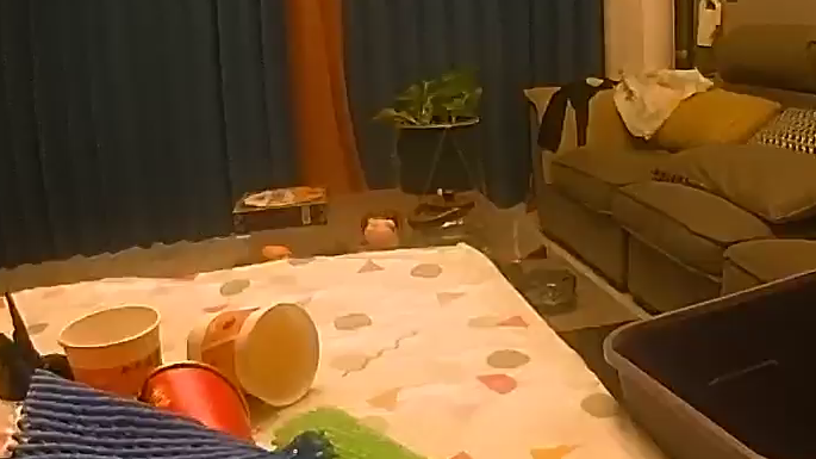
<question>If the paper cup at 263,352 is the target, which direction of camera turn would worsen the aim, right or left?</question>
<answer>right</answer>
<question>If the left and right halves of the photo were swapped, would the dark bin at 793,384 end up in the left half?</question>
<answer>yes</answer>
